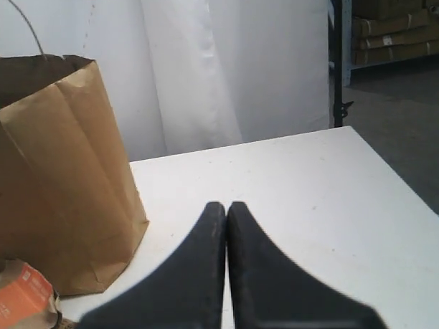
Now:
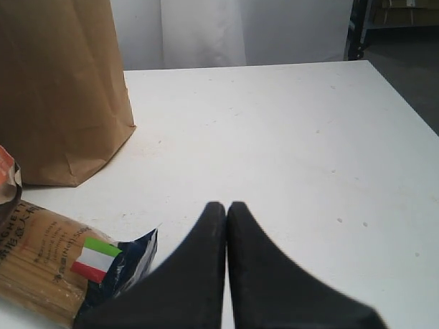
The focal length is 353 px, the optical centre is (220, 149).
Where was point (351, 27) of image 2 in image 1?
[331, 90]
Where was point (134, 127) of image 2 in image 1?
[147, 222]
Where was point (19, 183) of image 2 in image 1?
[59, 309]
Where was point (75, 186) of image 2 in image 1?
[102, 291]
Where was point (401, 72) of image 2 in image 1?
[390, 107]
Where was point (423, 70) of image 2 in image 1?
[411, 102]
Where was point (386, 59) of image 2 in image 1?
[374, 96]
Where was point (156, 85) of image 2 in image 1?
[162, 174]
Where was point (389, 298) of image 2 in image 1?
out of view
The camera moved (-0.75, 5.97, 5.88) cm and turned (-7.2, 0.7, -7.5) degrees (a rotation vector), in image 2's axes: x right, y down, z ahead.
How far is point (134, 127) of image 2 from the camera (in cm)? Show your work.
Same point in image 1: (147, 222)
Lens distortion: small
Without the rotation = (147, 222) rotated by (7.2, -0.7, 7.5) degrees = (138, 167)
Parallax in y = 167 − 127 = 40 px
Pixels from centre = 167 − 149 = 18 px
Depth = (focal length × move down − pixels from centre × move ahead) ÷ parallax = (353 × 5.97 − 18 × 5.88) ÷ 40 = (2107.41 − 105.84) ÷ 40 = 2001.57 ÷ 40 = 50.0 cm
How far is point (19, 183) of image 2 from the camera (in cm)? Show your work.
Same point in image 1: (59, 309)
Lens distortion: small
Without the rotation = (59, 309) rotated by (7.2, -0.7, 7.5) degrees = (45, 238)
Parallax in y = 238 − 183 = 55 px
Pixels from centre = 238 − 149 = 89 px
Depth = (focal length × move down − pixels from centre × move ahead) ÷ parallax = (353 × 5.97 − 89 × 5.88) ÷ 55 = (2107.41 − 523.32) ÷ 55 = 1584.09 ÷ 55 = 28.8 cm
